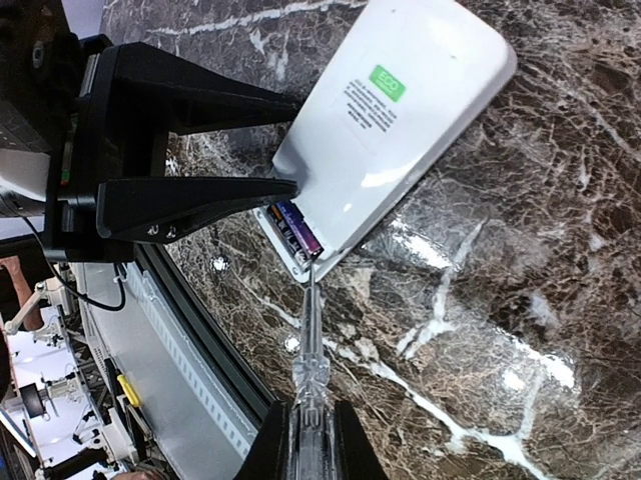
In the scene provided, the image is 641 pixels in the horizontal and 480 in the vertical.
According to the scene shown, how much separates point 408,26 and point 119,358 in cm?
74.5

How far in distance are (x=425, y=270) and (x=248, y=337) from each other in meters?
0.146

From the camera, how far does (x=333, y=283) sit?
0.167m

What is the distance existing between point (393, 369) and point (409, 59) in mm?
131

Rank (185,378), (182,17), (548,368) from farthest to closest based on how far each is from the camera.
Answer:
(185,378), (182,17), (548,368)

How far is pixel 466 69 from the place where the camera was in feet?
0.283

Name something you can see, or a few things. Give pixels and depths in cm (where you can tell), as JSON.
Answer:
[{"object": "purple batteries", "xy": [298, 228], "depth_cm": 15.3}, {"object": "clear pick", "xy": [308, 341]}]

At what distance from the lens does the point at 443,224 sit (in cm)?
12.3

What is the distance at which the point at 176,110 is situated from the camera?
0.148 metres

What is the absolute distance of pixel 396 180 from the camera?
0.114 meters

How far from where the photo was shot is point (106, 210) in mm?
107

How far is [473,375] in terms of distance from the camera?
123 mm

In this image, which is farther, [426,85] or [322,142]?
[322,142]

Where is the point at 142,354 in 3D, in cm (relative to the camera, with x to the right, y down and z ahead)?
(-25.0, 16.9, 45.0)

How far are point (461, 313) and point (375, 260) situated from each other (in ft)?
0.144

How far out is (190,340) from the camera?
1.001ft

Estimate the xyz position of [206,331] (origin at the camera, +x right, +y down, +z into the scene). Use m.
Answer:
(-0.088, 0.077, 0.276)

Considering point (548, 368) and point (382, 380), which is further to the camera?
point (382, 380)
